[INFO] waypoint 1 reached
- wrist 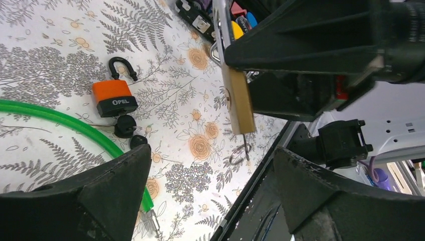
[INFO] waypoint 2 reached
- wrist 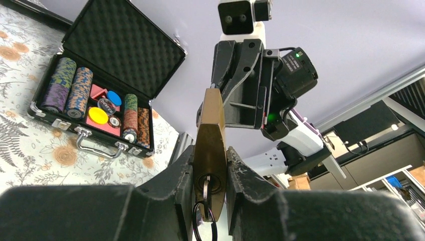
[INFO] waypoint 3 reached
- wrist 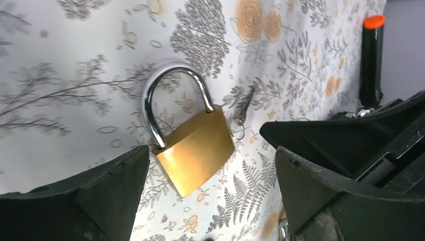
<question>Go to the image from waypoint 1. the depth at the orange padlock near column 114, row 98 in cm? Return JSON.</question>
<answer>{"estimate_cm": 26.2}</answer>
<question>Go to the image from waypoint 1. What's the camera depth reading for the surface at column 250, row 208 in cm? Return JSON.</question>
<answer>{"estimate_cm": 37.3}</answer>
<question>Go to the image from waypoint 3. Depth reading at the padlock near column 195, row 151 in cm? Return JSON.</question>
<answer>{"estimate_cm": 16.8}</answer>
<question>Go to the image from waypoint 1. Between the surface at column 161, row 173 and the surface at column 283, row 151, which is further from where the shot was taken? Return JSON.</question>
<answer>{"estimate": "surface at column 161, row 173"}</answer>
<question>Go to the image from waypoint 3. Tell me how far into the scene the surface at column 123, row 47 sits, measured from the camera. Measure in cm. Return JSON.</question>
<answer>{"estimate_cm": 12.8}</answer>
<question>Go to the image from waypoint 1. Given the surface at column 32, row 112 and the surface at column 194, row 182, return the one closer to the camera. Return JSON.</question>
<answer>{"estimate": "surface at column 32, row 112"}</answer>
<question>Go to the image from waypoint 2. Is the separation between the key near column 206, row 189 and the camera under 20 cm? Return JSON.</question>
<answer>{"estimate": true}</answer>
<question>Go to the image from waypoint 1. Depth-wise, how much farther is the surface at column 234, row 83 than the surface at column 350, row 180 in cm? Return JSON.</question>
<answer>{"estimate_cm": 4.5}</answer>
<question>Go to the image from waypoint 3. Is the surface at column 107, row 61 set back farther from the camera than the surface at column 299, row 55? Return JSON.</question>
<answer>{"estimate": false}</answer>
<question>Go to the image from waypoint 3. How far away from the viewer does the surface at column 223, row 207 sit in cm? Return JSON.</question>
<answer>{"estimate_cm": 24.6}</answer>
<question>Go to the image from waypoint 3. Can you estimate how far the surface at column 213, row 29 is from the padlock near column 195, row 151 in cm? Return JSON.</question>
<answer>{"estimate_cm": 9.7}</answer>
